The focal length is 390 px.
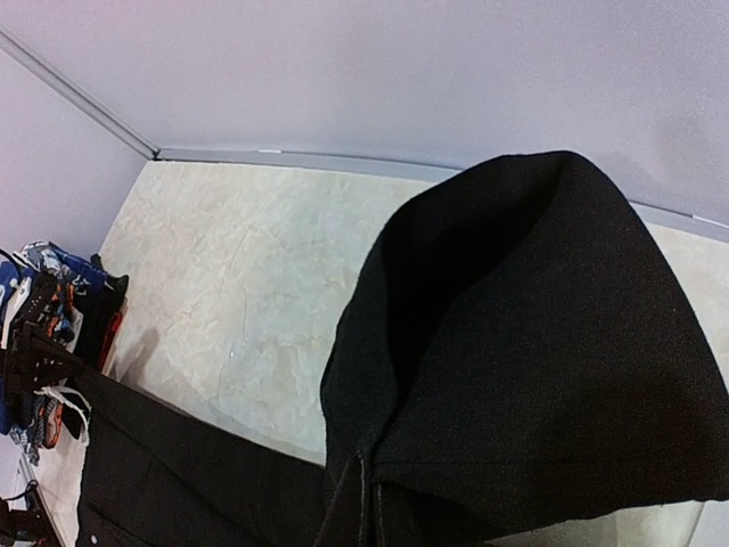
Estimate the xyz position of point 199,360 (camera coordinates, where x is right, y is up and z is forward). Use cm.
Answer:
(-18.7, -9.9, 40.2)

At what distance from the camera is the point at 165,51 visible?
1.143ft

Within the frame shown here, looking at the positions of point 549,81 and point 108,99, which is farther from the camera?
point 108,99

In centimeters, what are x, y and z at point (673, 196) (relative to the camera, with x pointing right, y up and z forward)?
(24.1, 5.9, 23.5)

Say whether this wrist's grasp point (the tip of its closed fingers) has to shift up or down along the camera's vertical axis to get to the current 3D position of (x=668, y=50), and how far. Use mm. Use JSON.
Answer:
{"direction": "up", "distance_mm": 172}

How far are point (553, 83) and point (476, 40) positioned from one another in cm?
5.7

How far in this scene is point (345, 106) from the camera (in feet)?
1.12

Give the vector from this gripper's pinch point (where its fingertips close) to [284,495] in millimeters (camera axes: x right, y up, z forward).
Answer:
(-72, -139, 198)

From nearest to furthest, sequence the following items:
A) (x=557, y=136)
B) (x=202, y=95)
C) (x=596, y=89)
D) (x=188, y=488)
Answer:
(x=596, y=89) → (x=557, y=136) → (x=188, y=488) → (x=202, y=95)

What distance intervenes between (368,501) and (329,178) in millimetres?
380

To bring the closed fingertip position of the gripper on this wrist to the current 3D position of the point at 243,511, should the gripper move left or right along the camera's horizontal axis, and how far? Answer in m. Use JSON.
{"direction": "left", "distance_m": 0.115}

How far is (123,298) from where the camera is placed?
526 millimetres

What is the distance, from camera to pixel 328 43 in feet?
0.88

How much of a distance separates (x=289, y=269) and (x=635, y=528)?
0.38 meters

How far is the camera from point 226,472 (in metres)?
0.32

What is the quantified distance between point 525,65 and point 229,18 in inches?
9.58

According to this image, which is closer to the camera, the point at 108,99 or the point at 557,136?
the point at 557,136

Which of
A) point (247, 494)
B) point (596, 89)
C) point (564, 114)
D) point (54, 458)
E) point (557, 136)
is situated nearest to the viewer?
point (596, 89)

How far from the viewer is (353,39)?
0.25 metres

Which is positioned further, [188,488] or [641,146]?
[188,488]

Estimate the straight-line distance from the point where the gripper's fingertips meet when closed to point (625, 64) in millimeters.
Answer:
239

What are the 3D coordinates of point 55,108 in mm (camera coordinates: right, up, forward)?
(-591, 310, 527)

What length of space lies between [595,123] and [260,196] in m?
0.37

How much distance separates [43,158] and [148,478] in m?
0.60

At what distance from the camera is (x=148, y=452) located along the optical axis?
37.9 centimetres

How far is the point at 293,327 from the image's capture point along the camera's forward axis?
361mm

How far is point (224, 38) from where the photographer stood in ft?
0.98
